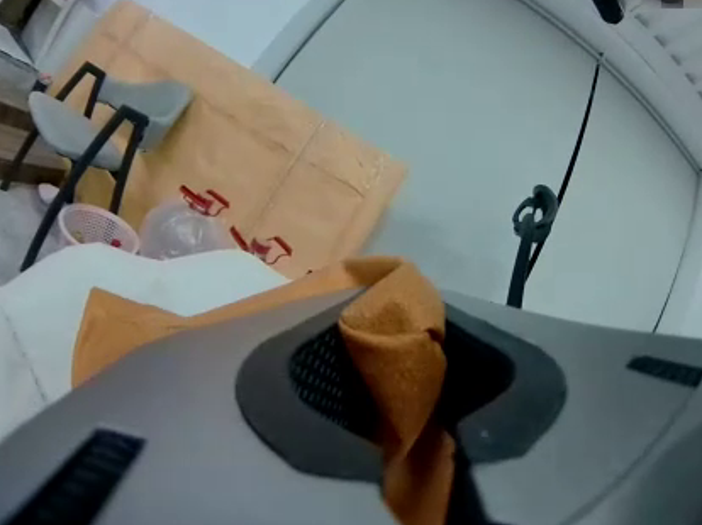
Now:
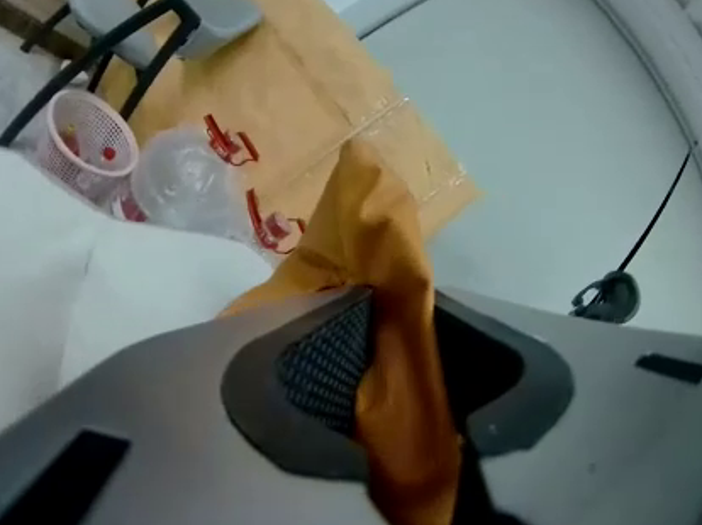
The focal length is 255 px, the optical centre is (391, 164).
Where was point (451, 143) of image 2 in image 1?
[379, 136]
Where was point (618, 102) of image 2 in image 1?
[513, 49]
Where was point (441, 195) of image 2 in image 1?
[378, 181]
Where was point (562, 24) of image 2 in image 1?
[443, 2]
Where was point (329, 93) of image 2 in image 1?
[265, 135]
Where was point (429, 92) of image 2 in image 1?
[347, 102]
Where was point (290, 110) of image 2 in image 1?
[240, 159]
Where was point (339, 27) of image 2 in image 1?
[255, 79]
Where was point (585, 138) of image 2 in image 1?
[492, 90]
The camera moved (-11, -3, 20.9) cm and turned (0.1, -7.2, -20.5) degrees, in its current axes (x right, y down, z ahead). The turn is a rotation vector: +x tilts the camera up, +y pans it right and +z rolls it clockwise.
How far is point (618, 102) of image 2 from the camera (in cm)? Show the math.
Match in image 1: (513, 49)
Lens distortion: too large to triangulate
Depth by eye ≈ 114.5 cm
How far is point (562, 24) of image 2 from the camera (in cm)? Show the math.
Match in image 1: (443, 2)
Lens distortion: too large to triangulate
Depth by eye ≈ 119.0 cm
